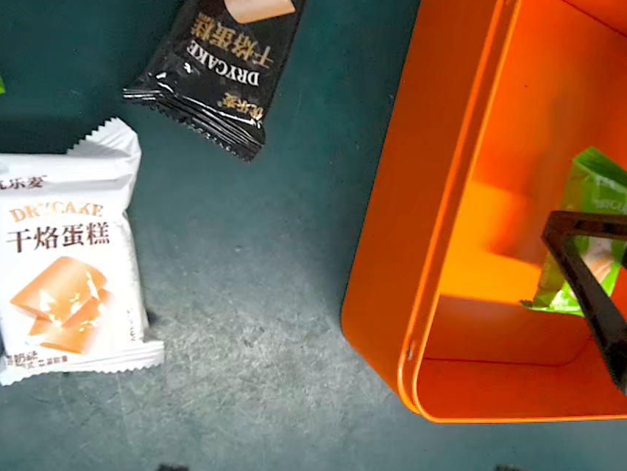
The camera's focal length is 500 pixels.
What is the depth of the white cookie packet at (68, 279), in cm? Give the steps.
Physical size: about 7.2 cm
Edges: (44, 155), (86, 371)
Size in pixels = sqrt((86 - 44)^2 + (371 - 155)^2) = 220 px
Depth = focal length * physical size / size in pixels = 500 * 7.2 / 220 = 16.4 cm
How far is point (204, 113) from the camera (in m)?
0.175
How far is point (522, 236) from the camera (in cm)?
26.7
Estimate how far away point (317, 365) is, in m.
0.233
